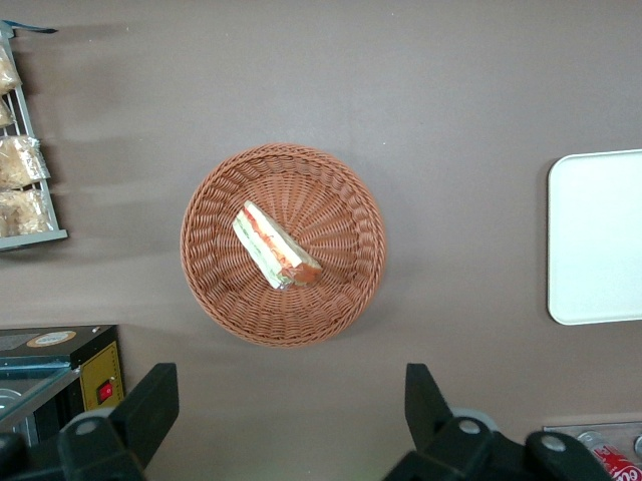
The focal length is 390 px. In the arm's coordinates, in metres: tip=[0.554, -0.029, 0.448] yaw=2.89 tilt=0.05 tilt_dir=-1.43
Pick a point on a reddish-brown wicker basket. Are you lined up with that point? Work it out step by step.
Reddish-brown wicker basket: at (304, 187)
Spot straight below the gripper: (320, 247)
Error right in the image ~ -0.023 m
Error up in the image ~ 0.090 m
Image right, in the arm's axes = (cos(yaw), sin(yaw)) = (cos(2.89), sin(2.89)) = (-0.969, 0.249)
Image up, in the arm's axes = (-sin(yaw), cos(yaw)) = (-0.249, -0.969)
Move = error right * image right + error up * image up = -0.023 * (-0.969, 0.249) + 0.090 * (-0.249, -0.969) = (0.000, -0.093) m
Goal = tip + move = (0.554, -0.029) + (0.000, -0.093) = (0.554, -0.122) m
Distance to move = sqrt(0.000**2 + (-0.093)**2) = 0.093 m
Lined up (within 0.02 m)? 0.093 >= 0.02, so no
